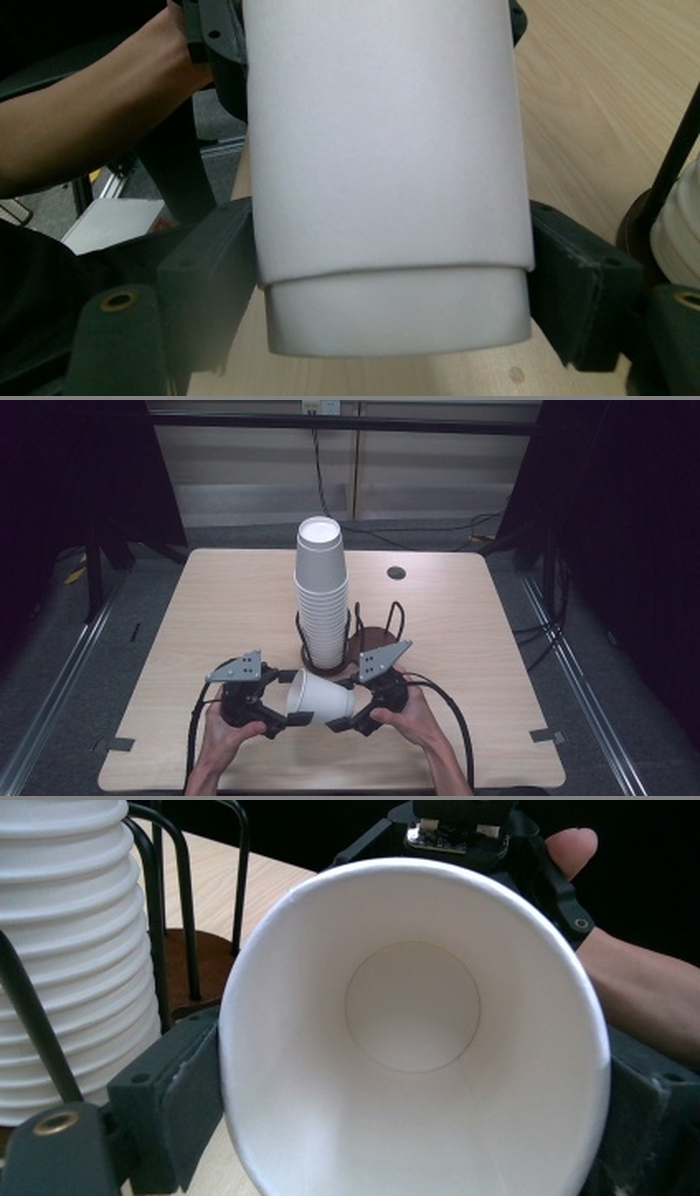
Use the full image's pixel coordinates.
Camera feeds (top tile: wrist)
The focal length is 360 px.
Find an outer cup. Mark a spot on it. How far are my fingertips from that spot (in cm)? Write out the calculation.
Where the fingertips would meet: pixel (377, 218), depth ≈ 11.2 cm
Outer cup: pixel (383, 134), depth ≈ 7.1 cm
Forward = object depth - fingertip depth = 7.1 - 11.2 = -4.1 cm
Right of the fingertips ≈ -0.2 cm
Down from the fingertips ≈ -1.9 cm
Total distance = sqrt(forward^2 + right^2 + down^2) = sqrt((-4.1)^2 + (-0.2)^2 + (-1.9)^2) = 4.5 cm
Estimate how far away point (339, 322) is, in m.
0.07
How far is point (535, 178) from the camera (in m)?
0.22
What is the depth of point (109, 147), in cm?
26.8
